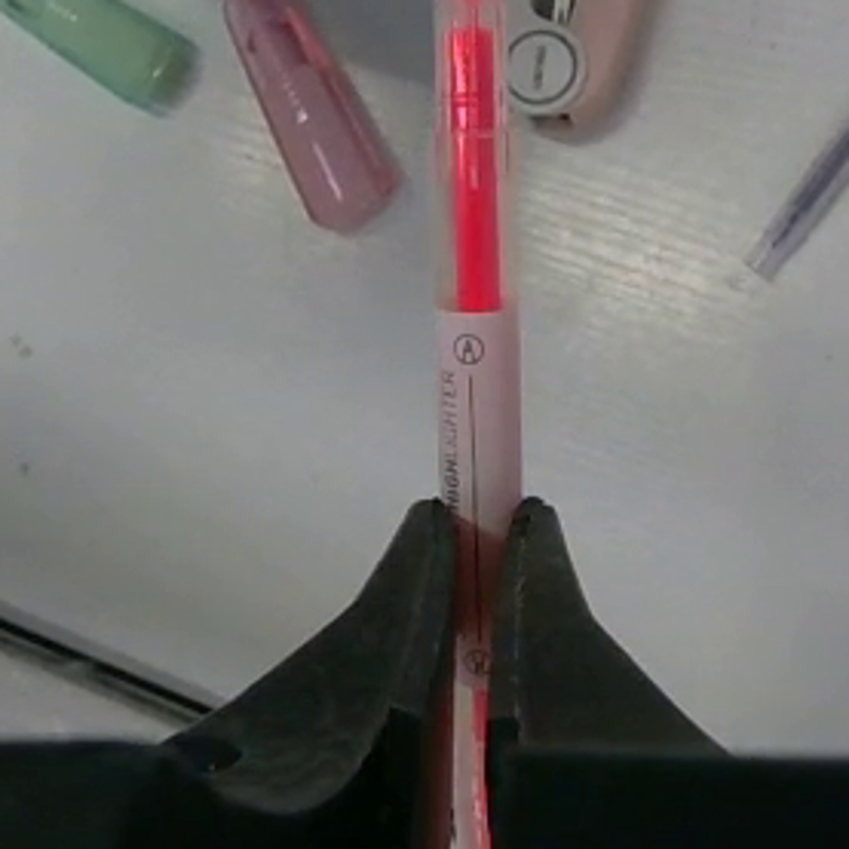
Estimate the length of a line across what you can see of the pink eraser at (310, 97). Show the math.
Actual size ≈ 2.7 cm
Opposite edges: (268, 119), (347, 79)
Size in the image = sqrt((347 - 268)^2 + (119 - 79)^2) = 89 px
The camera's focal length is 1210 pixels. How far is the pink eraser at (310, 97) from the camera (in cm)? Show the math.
Distance = focal length * actual size / size in the image = 1210 * 2.7 / 89 = 36.7 cm
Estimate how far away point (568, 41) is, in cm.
32.9
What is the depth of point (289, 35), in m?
0.369
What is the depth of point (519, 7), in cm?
33.3
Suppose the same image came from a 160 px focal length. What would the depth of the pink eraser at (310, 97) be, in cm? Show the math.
Distance = focal length * actual size / size in the image = 160 * 2.7 / 89 = 4.9 cm
